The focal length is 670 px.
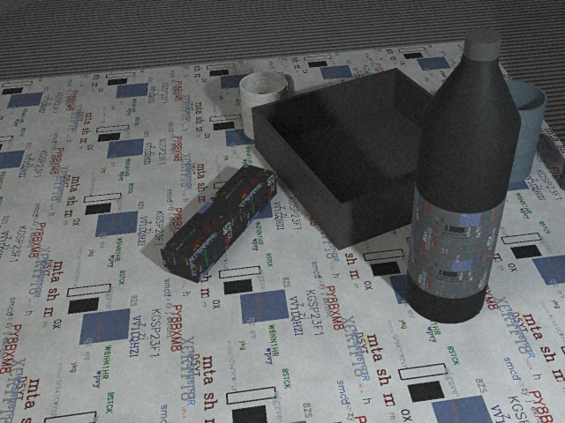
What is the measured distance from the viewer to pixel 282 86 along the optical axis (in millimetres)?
1001

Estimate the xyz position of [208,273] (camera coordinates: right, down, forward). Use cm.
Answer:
(-8.6, 7.3, 79.4)

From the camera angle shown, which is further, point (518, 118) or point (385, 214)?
point (385, 214)

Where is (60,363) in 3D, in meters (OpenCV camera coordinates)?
(-0.228, 0.156, 0.704)

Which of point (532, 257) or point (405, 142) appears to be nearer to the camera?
point (532, 257)

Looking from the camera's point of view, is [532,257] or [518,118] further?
[532,257]

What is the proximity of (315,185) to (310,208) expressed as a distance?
0.166 ft

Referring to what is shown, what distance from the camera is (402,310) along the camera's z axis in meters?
0.734

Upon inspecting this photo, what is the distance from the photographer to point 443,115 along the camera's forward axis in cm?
57.7

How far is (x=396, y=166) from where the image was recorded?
36.78 inches

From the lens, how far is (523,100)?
0.893m

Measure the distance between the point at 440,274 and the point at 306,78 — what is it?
565 millimetres

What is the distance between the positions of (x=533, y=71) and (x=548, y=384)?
1.934 m

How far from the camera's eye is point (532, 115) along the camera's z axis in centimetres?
83.1

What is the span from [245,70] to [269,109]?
0.807ft

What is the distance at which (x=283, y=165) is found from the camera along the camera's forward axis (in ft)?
2.949

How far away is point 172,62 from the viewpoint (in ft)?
8.277

